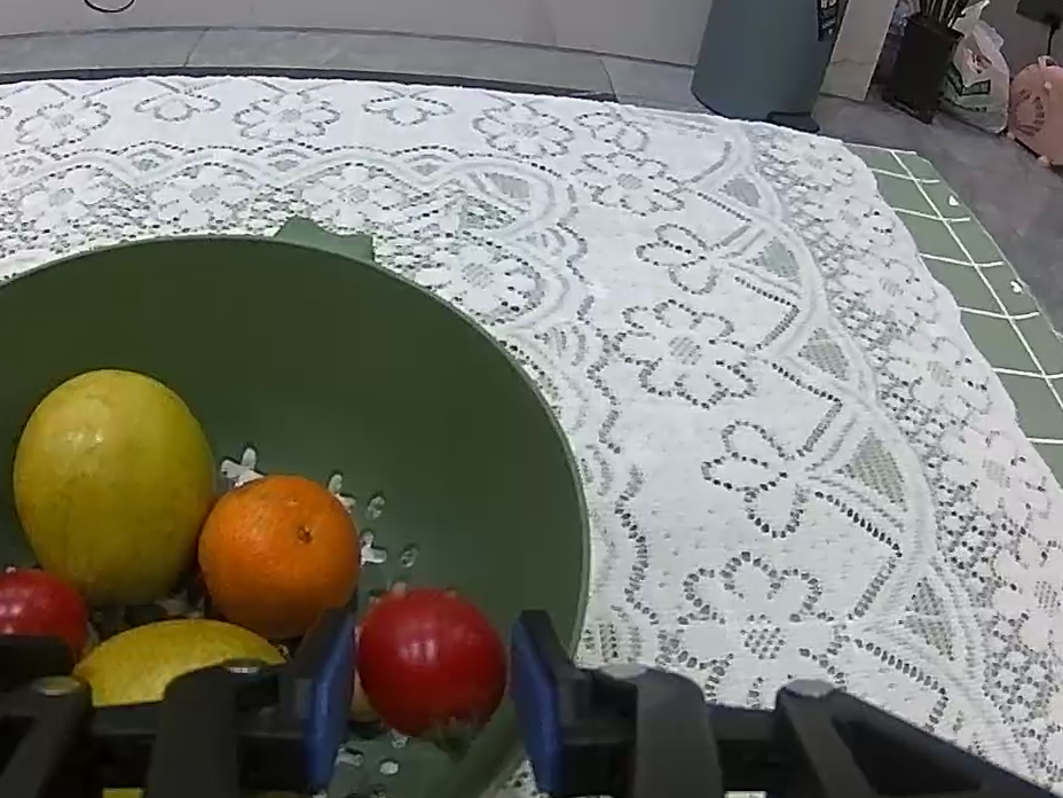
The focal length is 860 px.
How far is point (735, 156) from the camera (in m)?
0.491
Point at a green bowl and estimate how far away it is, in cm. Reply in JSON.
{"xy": [312, 361], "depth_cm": 25.9}
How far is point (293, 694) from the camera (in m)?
0.103
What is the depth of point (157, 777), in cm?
7.2
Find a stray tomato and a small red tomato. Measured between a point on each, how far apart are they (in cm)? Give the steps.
Stray tomato: pixel (32, 604), depth ≈ 17.5 cm
Small red tomato: pixel (433, 660), depth ≈ 13.8 cm
Offset in the image plane ≈ 9.0 cm
Depth offset = 17.5 - 13.8 = 3.7 cm
Distance = sqrt(offset in the image plane^2 + depth offset^2) = sqrt(9.0^2 + 3.7^2) = 9.7 cm
